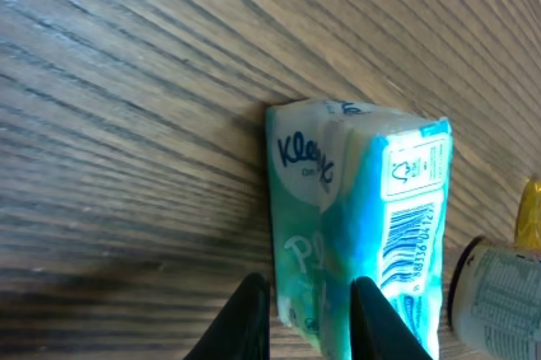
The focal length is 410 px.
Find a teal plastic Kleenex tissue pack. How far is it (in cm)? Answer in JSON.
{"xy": [358, 154], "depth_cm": 9.1}
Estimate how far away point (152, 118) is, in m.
0.100
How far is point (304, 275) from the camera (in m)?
0.116
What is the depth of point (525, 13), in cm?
26.2
